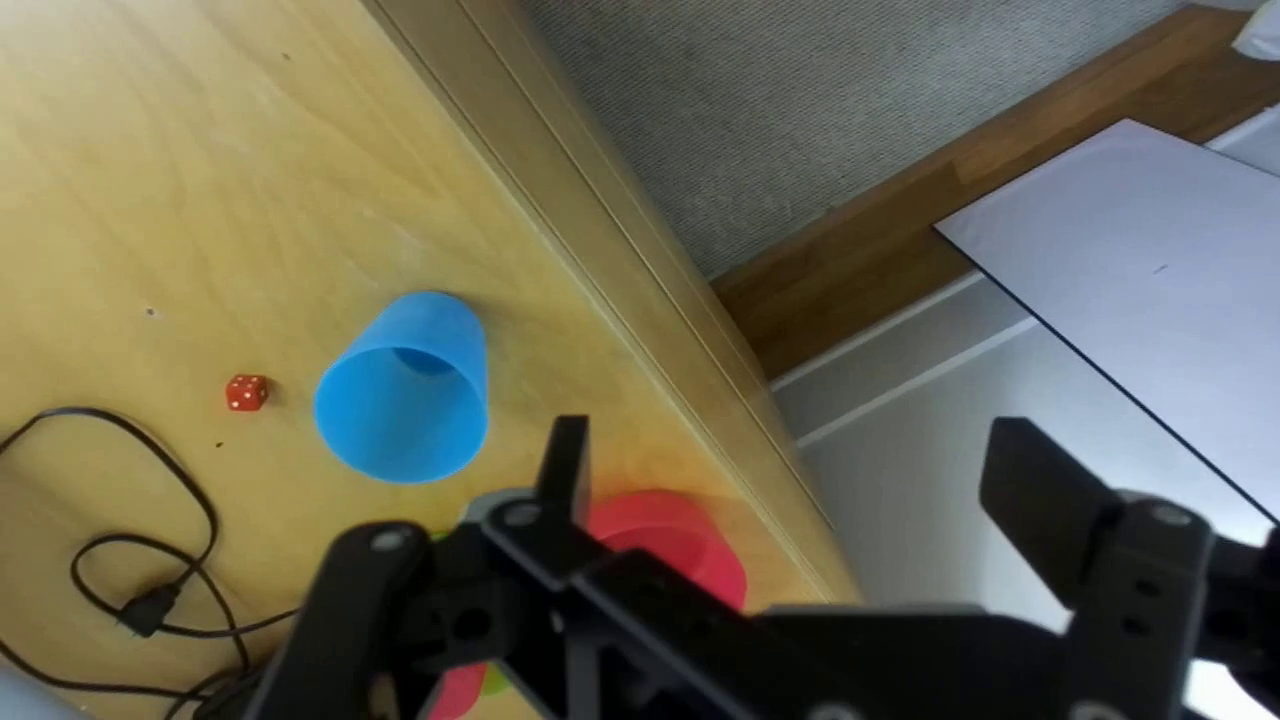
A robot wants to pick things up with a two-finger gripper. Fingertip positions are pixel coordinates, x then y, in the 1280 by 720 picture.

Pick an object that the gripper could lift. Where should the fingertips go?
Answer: [[214, 387], [286, 388]]

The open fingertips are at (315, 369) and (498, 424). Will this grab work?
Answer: Yes

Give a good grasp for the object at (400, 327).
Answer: [[317, 355], [502, 416]]

